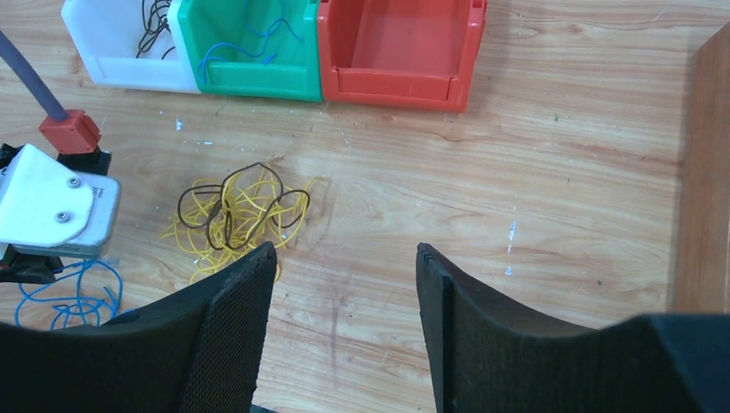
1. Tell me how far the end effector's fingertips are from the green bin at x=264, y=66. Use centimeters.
23.0
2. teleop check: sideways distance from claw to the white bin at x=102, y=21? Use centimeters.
24.8 left
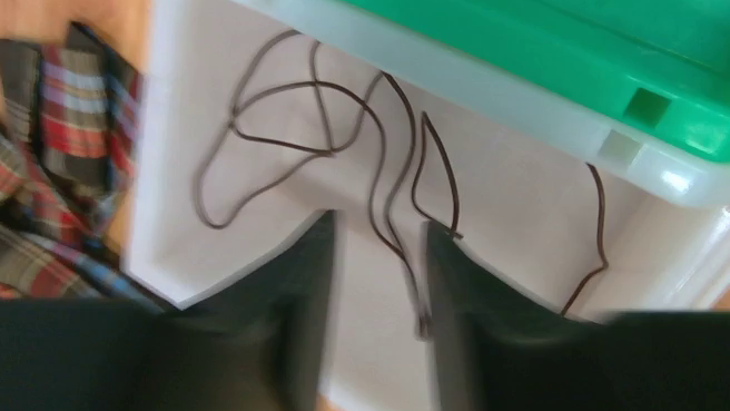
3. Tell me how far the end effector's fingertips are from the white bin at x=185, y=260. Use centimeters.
7.9
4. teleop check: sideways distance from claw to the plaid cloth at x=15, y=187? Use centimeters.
24.0 left
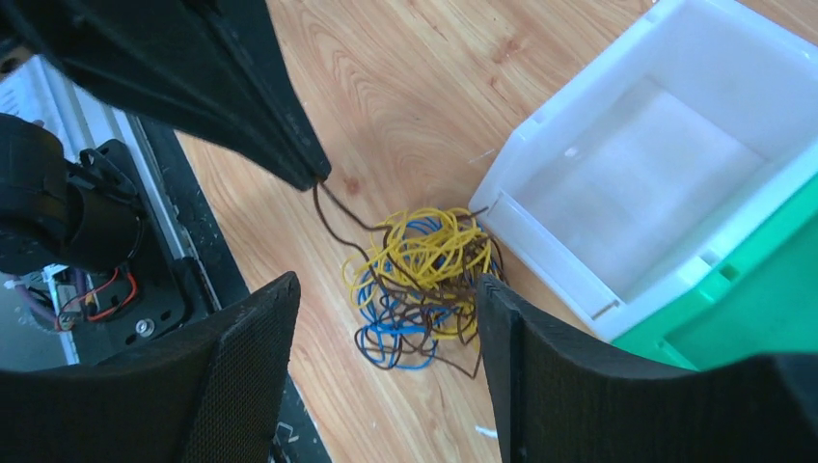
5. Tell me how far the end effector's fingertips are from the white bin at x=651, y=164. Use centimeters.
23.8
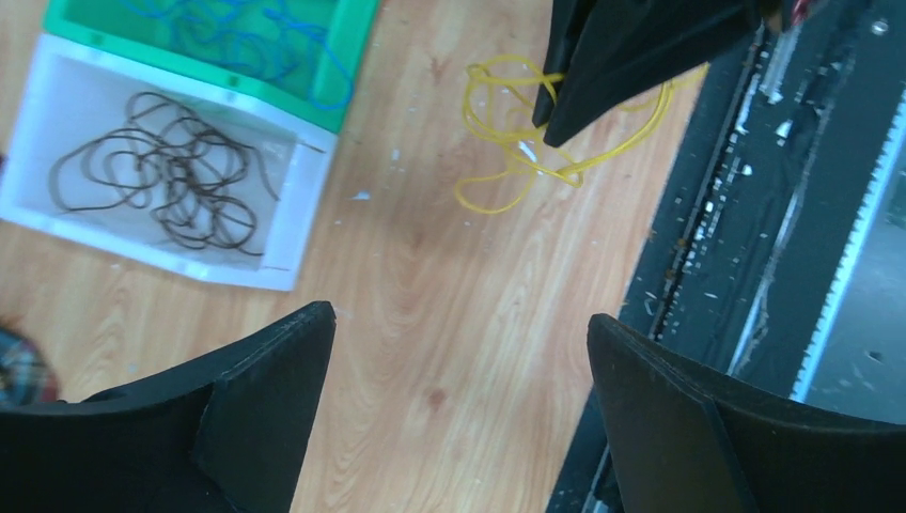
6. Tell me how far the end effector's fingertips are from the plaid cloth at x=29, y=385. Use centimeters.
40.2
